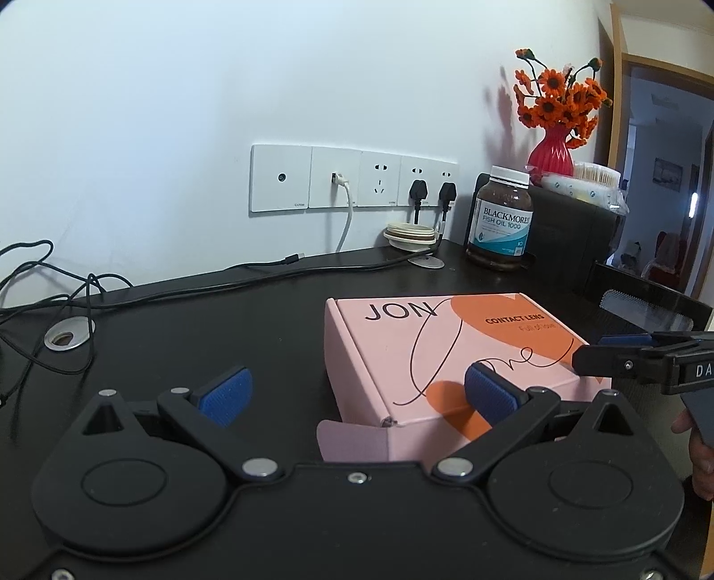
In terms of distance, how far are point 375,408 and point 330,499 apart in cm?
9.1

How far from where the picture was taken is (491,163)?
2.309ft

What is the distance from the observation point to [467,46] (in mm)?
529

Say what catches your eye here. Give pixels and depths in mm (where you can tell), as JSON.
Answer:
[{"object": "black cabinet", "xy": [571, 241], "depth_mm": 488}, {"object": "brown fish oil bottle", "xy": [500, 219], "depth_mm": 478}, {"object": "black desk", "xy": [223, 321], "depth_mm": 297}, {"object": "cream cable roll", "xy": [411, 234]}, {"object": "desk grommet", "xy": [67, 339]}]

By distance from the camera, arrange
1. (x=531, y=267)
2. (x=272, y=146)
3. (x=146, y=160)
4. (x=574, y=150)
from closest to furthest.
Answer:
(x=146, y=160) < (x=272, y=146) < (x=531, y=267) < (x=574, y=150)

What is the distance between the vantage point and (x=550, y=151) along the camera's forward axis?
0.626 metres

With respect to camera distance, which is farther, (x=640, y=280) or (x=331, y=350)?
(x=640, y=280)

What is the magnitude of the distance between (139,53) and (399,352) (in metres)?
0.417

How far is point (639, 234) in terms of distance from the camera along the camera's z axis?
321.8 centimetres

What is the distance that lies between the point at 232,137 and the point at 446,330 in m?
0.344

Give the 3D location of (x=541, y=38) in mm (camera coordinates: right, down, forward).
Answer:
(552, -758, 664)

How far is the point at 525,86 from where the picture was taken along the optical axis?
0.608 metres

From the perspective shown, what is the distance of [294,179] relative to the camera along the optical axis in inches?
17.15

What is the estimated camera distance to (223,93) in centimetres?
33.3

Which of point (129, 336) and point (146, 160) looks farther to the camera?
point (146, 160)

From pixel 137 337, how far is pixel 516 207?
52.8 centimetres

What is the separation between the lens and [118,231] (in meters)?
0.317

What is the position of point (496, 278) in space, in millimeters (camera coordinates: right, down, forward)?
(217, -20, 489)
